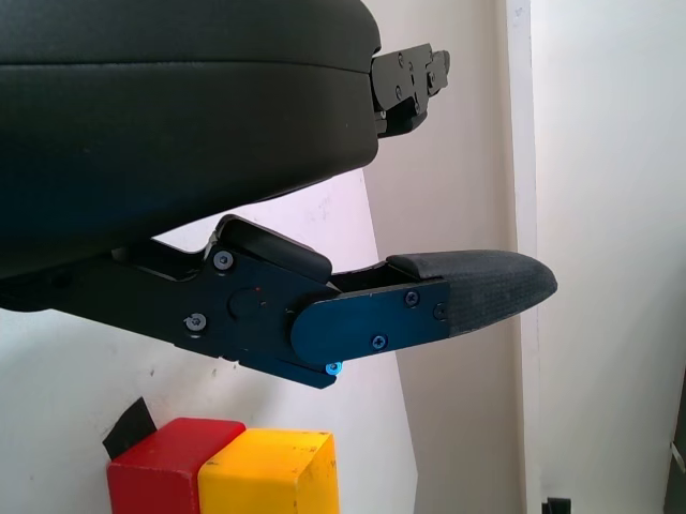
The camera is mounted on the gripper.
- Report the depth value at pixel 384,169. In mm, please.
- About 479 millimeters.
- Tell me how much more distant pixel 477,147 is than pixel 18,366. In mm, please.
- Depth difference is 309 millimeters.
- camera to pixel 658,396 distance pls
In mm, please.
- About 518 millimeters.
- Find the distance between pixel 614,87 and the camera. In mm, please.
- It's about 401 millimeters away.
- Taking 900 millimeters as the threshold, is pixel 684,371 beyond it from the camera? Answer yes or no.
- no
